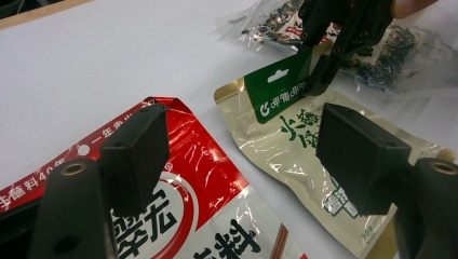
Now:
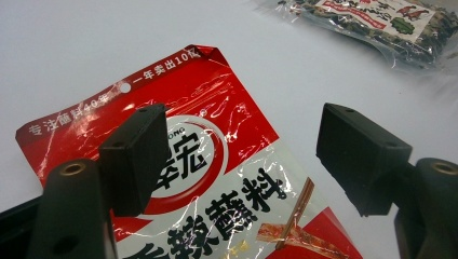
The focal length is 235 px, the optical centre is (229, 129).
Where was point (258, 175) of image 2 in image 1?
[231, 228]
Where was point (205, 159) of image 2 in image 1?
[175, 216]
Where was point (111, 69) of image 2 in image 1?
[73, 121]
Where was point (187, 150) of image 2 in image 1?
[155, 209]
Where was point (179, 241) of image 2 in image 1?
out of view
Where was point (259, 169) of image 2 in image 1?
[231, 221]
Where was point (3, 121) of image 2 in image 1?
out of view
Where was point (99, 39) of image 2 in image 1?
[60, 87]
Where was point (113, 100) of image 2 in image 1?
hidden
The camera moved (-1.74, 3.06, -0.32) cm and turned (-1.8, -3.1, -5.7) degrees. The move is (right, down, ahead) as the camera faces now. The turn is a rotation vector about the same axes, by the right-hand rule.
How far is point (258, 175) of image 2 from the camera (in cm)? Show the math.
Same point in image 1: (231, 228)
Lens distortion: small
Corrected for the turn = (231, 228) rotated by (1.8, 3.1, 5.7) degrees = (234, 220)
Parallax in y = 220 − 175 = 45 px
Pixels from centre = 220 − 129 = 91 px
Depth = (focal length × move down − pixels from centre × move ahead) / parallax = (235 × 3.06 − 91 × (-0.32)) / 45 = (719.1 − (-29.12)) / 45 = 748.22 / 45 = 16.6 cm
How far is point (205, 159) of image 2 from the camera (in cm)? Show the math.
Same point in image 1: (175, 216)
Lens distortion: small
Corrected for the turn = (175, 216) rotated by (1.8, 3.1, 5.7) degrees = (181, 202)
Parallax in y = 202 − 159 = 43 px
Pixels from centre = 202 − 129 = 73 px
Depth = (focal length × move down − pixels from centre × move ahead) / parallax = (235 × 3.06 − 73 × (-0.32)) / 43 = (719.1 − (-23.36)) / 43 = 742.46 / 43 = 17.3 cm
